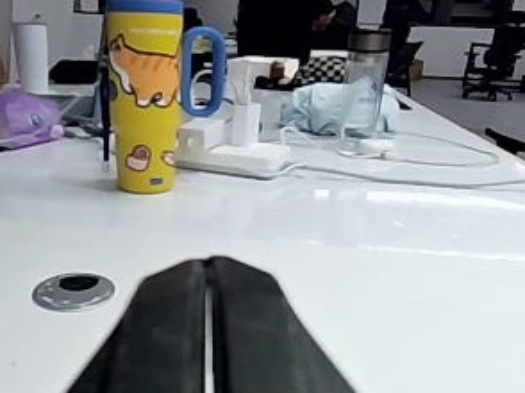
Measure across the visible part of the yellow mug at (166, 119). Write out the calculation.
True size ≈ 20.3 cm
Opposite edges: (166, 0), (166, 190)
Apparent size = 190 - 0 = 190 px
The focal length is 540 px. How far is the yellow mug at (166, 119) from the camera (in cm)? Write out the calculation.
Depth = focal length × true size / apparent size = 540 × 20.3 / 190 = 57.7 cm
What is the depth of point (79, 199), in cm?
61.1
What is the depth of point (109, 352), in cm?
7.3
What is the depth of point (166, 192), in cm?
64.6
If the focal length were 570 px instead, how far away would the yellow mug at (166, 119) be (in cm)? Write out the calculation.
Depth = focal length × true size / apparent size = 570 × 20.3 / 190 = 60.9 cm
